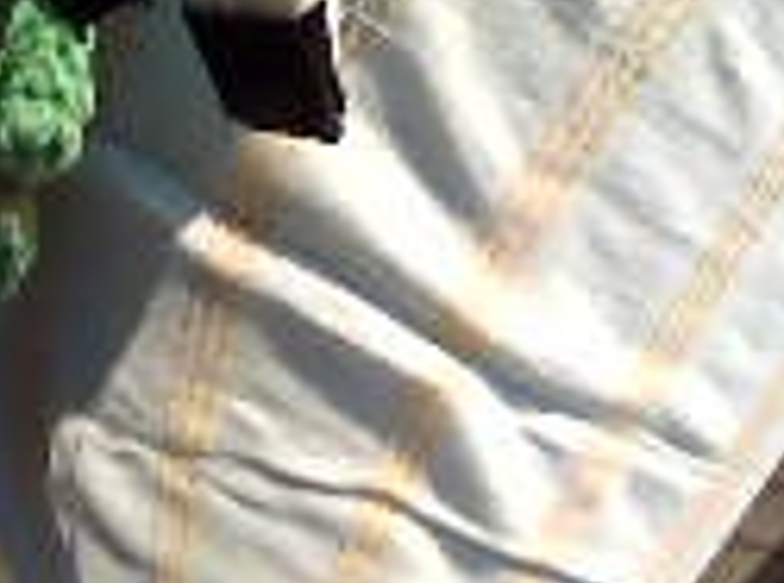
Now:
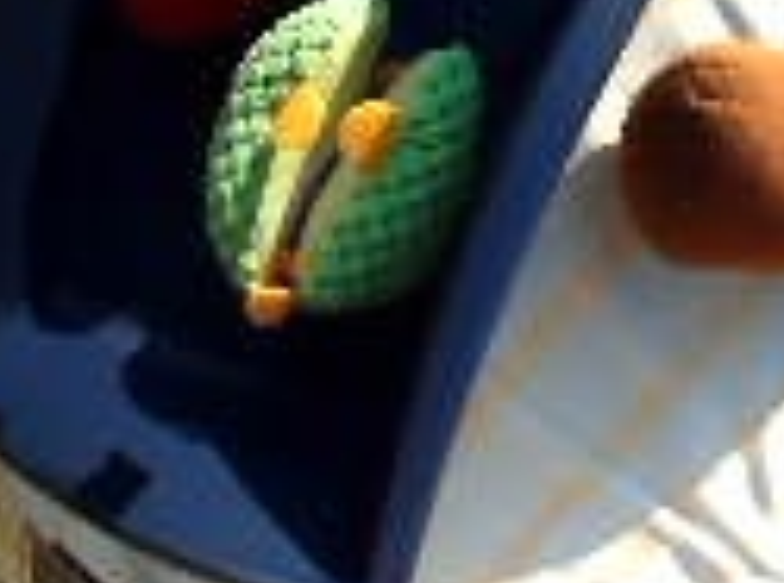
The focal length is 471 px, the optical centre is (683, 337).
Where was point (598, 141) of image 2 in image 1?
out of view
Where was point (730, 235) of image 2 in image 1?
out of view
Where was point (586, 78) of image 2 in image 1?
moved
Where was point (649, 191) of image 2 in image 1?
out of view
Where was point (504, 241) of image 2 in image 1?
moved
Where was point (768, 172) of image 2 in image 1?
out of view
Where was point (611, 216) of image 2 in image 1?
out of view
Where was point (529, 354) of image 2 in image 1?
out of view
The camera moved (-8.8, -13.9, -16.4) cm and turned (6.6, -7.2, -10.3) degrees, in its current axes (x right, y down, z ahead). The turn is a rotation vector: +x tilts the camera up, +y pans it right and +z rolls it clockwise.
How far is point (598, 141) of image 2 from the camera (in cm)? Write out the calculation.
Match in image 1: out of view, so can't triangulate
Estimated depth ≈ 18.6 cm
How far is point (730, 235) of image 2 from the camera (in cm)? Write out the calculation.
Match in image 1: out of view, so can't triangulate
Estimated depth ≈ 14.3 cm
